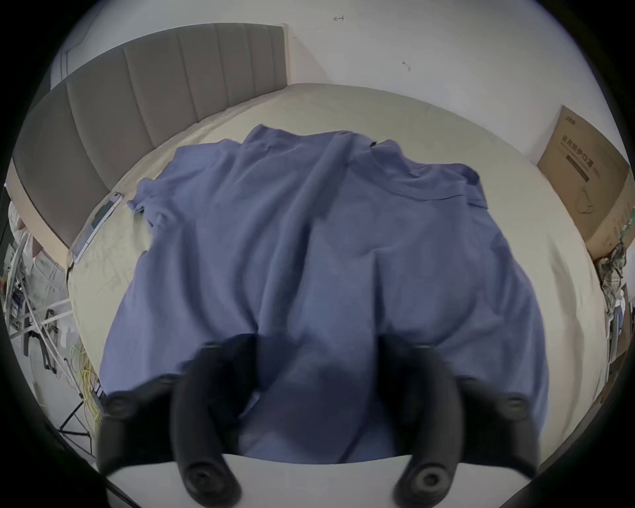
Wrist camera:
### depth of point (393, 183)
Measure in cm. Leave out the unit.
21.6

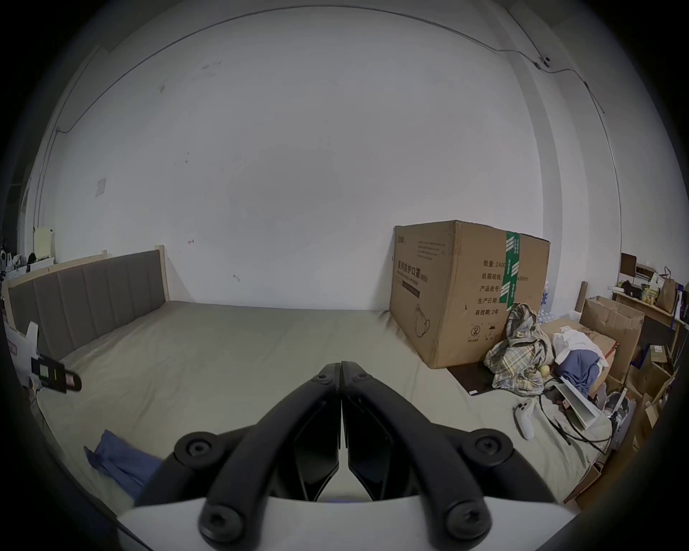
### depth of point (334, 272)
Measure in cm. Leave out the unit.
116.0

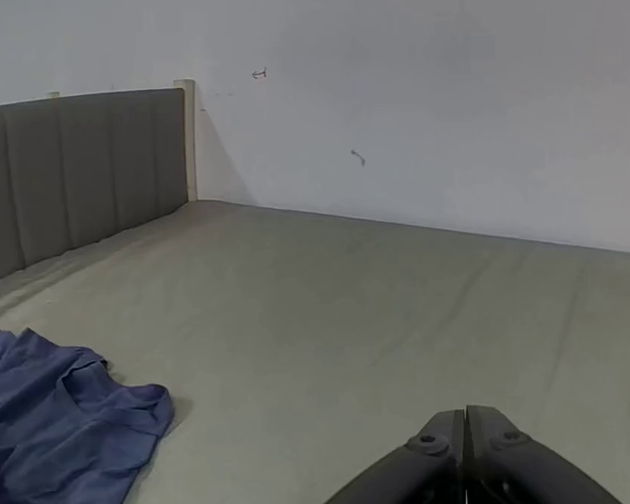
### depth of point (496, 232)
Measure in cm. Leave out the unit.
105.5

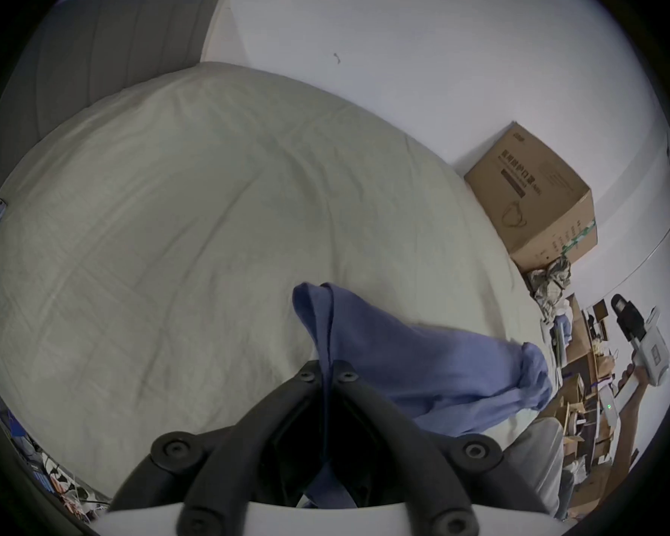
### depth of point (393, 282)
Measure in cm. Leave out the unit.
26.3

